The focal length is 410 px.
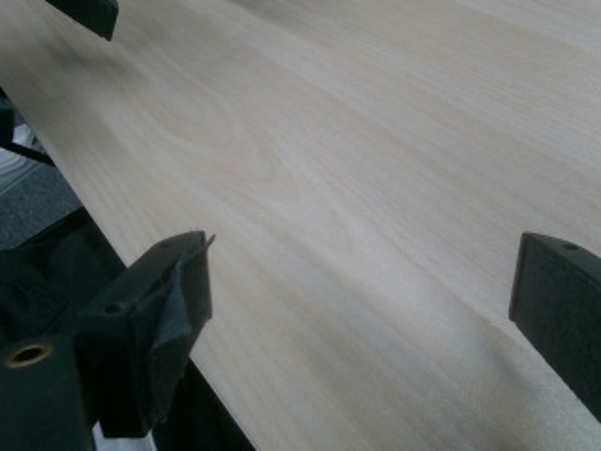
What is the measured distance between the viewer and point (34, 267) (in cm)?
29.7

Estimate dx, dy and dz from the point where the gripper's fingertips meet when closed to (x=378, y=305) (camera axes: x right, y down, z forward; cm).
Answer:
(1.0, 1.9, 1.6)

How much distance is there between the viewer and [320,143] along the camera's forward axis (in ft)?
0.545

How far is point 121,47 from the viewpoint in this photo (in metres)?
0.237

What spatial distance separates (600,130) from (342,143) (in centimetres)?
9.3

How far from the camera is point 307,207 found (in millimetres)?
152

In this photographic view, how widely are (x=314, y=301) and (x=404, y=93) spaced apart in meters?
0.097

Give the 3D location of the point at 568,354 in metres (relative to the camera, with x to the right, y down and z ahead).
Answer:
(0.047, 0.023, 0.069)

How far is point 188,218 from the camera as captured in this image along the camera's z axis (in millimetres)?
163

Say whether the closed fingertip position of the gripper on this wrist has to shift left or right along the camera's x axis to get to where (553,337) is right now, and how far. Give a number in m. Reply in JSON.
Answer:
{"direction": "right", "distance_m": 0.032}

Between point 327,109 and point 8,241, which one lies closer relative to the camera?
point 327,109

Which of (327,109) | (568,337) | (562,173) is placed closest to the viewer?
(568,337)

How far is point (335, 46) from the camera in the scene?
0.195 metres

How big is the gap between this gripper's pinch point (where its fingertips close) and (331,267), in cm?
2.7

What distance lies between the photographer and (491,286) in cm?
12.1

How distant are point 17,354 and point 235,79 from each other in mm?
164

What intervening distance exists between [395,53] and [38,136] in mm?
182

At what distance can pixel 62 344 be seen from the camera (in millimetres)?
63

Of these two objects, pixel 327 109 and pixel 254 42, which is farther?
pixel 254 42

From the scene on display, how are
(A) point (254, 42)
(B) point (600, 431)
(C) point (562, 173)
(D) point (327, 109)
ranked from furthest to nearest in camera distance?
(A) point (254, 42) > (D) point (327, 109) > (C) point (562, 173) > (B) point (600, 431)

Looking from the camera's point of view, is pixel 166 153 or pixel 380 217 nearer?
pixel 380 217

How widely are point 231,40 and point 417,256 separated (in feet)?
0.511

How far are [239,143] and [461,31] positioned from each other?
4.41 inches

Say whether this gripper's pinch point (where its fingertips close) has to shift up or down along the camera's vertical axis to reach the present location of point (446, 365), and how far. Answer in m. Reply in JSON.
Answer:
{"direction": "down", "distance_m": 0.033}

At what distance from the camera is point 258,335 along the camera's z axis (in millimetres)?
132

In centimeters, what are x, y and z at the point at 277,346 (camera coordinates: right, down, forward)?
(-0.7, 3.8, 12.9)

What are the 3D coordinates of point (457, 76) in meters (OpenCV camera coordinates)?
(0.066, -0.063, 0.167)
